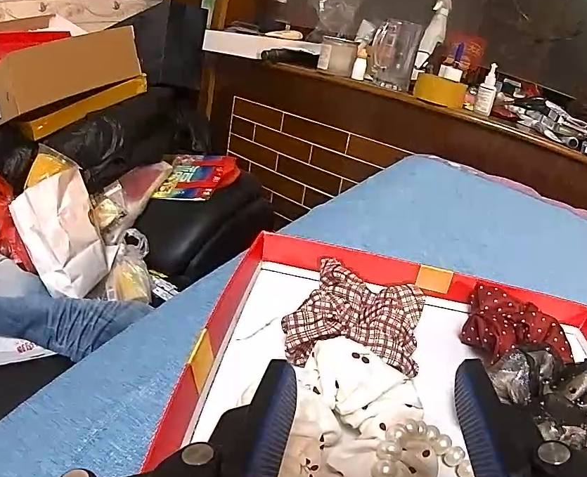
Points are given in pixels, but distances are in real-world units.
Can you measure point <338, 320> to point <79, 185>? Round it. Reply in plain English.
The distance from point <338, 320> to point <79, 185> is 68 centimeters.

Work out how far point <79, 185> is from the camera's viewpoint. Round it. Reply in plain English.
From the lens, point <79, 185> is about 73 centimeters away.

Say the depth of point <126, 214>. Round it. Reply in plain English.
From the viewpoint of this photo, point <126, 214> is 90 centimeters away.

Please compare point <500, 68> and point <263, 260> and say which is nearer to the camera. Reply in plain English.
Between point <500, 68> and point <263, 260>, the lens is nearest to point <263, 260>.

